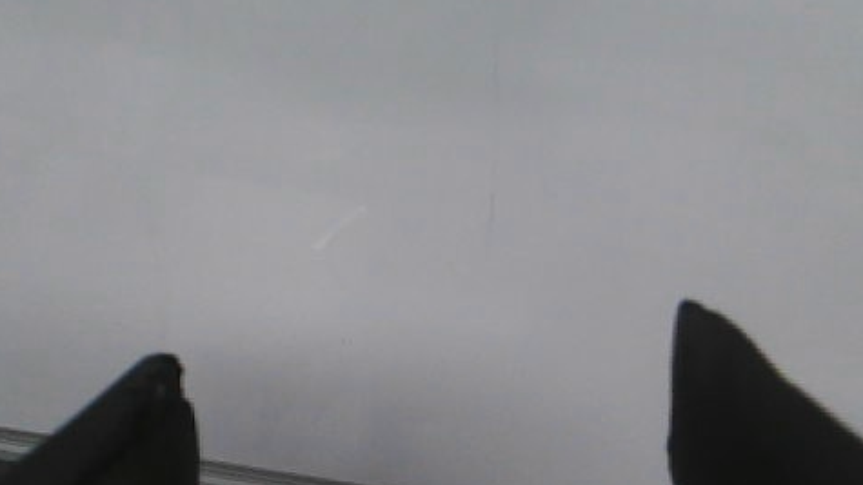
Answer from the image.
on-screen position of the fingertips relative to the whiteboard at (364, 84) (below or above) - Below.
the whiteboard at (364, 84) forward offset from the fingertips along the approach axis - 19.5 cm.
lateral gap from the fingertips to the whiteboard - 2.4 cm to the left.
